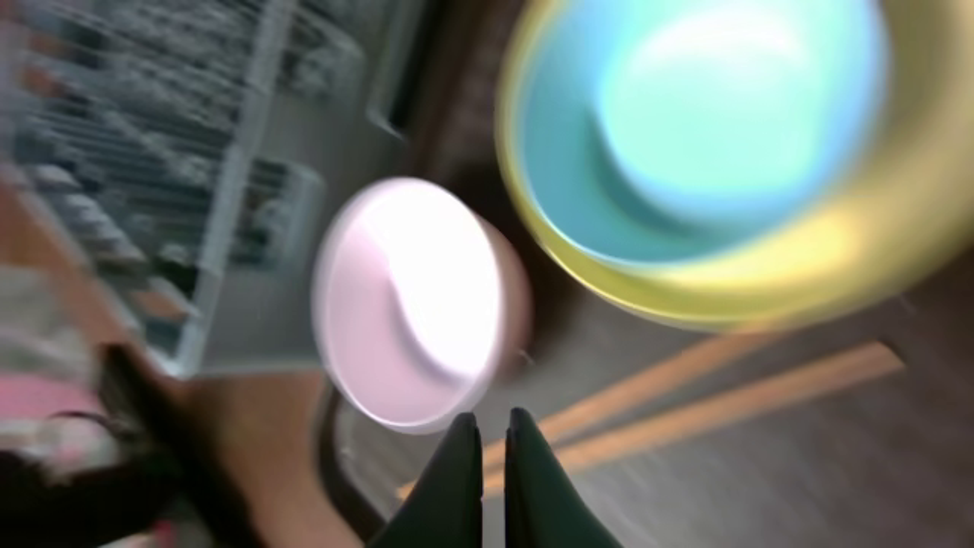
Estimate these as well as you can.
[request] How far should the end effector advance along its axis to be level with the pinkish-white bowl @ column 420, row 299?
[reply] It's 18.0 cm.
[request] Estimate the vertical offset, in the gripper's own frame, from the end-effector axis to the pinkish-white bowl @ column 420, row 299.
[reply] It's 6.1 cm down in the gripper's frame.
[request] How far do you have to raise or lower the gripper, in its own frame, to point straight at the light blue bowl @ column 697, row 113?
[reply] Move the gripper 4.6 cm up.
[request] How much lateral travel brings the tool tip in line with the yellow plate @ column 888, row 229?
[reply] About 13.6 cm to the right, I think.
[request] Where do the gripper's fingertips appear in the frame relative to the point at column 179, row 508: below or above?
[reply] In the frame, the gripper's fingertips are above the point at column 179, row 508.
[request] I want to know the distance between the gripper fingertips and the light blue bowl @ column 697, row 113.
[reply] approx 17.5 cm
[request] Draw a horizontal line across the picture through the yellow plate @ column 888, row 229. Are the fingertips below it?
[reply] Yes.
